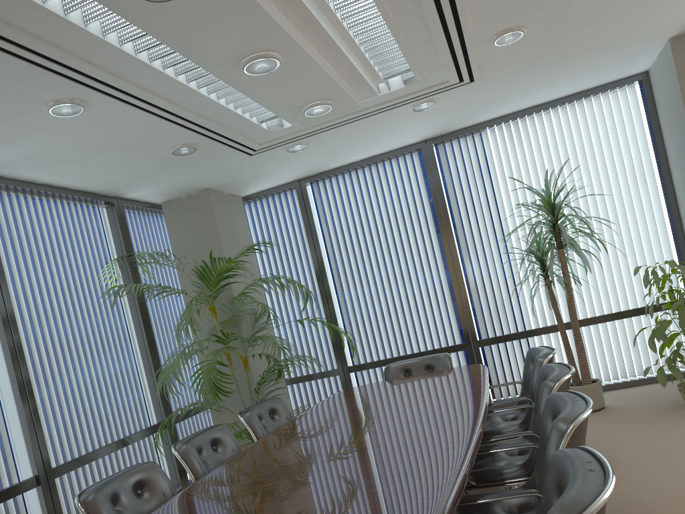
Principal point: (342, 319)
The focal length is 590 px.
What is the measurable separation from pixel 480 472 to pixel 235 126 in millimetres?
3187

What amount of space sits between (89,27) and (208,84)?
3.32 ft

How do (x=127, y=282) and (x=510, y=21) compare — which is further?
(x=127, y=282)

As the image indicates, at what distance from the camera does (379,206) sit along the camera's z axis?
679cm

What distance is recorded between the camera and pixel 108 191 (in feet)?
18.3

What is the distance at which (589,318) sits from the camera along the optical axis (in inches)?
241

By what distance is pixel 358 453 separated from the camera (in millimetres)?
2862

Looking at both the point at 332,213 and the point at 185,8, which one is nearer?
the point at 185,8

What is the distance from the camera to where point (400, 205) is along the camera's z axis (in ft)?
22.1

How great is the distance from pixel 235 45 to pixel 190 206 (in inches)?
141

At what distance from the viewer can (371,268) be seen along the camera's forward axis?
271 inches

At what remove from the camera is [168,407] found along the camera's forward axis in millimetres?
5893

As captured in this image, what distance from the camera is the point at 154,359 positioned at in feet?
19.2

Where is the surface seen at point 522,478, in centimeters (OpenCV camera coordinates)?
(93, 82, 306)

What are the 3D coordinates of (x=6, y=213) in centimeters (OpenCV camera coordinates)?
(-268, -85, 470)

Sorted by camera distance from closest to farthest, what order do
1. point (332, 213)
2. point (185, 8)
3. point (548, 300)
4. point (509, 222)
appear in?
point (185, 8) < point (548, 300) < point (509, 222) < point (332, 213)

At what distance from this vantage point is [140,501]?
320 centimetres

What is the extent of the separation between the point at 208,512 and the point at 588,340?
16.3 ft

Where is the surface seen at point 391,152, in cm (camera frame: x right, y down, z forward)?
(55, -186, 655)

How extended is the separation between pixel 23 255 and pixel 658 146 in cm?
590

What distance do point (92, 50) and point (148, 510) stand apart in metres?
2.44

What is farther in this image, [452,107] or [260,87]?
[452,107]

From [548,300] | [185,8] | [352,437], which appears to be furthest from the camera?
[548,300]
